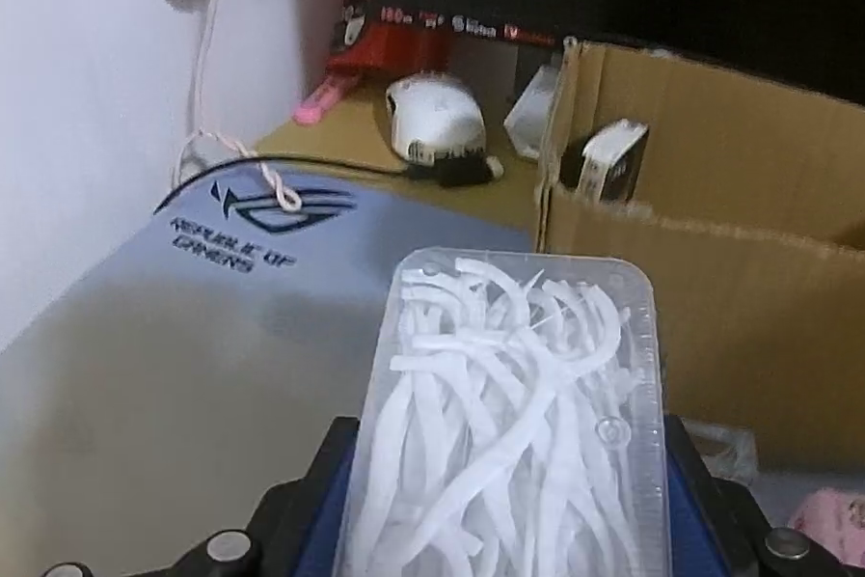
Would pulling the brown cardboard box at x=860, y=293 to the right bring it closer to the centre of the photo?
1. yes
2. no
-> 2
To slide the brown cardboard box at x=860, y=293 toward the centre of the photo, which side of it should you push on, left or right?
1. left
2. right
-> 2
